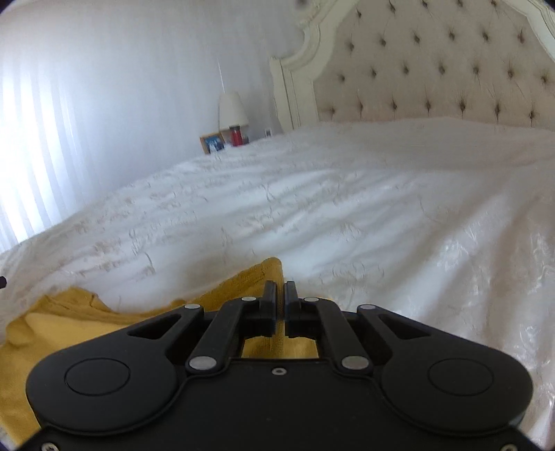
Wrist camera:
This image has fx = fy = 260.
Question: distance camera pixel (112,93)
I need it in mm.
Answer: 1157

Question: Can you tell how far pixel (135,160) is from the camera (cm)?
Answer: 136.7

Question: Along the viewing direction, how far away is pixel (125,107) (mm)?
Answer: 1242

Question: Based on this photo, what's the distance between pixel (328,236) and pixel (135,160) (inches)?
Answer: 57.8

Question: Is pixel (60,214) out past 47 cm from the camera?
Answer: yep

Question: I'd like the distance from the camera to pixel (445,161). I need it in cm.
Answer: 43.8

